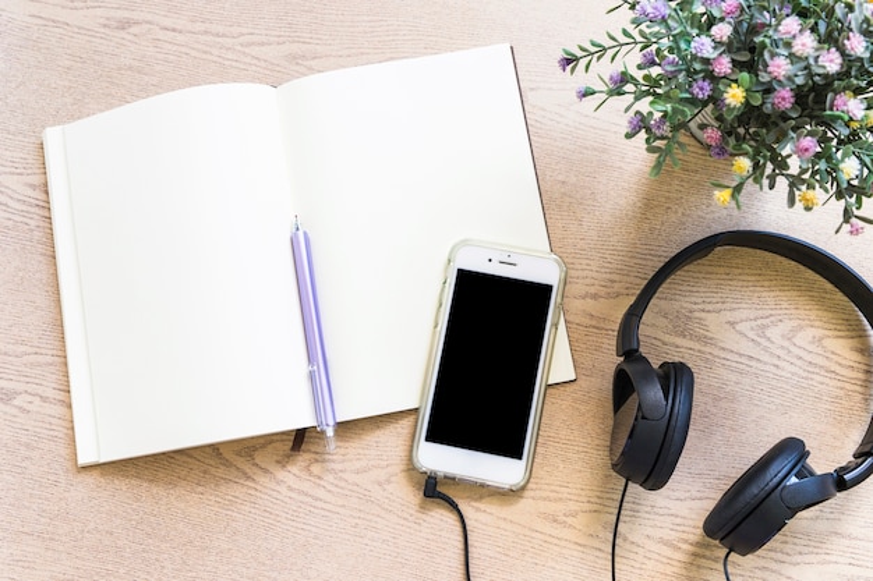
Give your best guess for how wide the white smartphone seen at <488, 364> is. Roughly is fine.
roughly 3 inches
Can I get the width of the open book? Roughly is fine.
roughly 12 inches
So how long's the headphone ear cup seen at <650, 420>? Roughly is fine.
roughly 3 inches
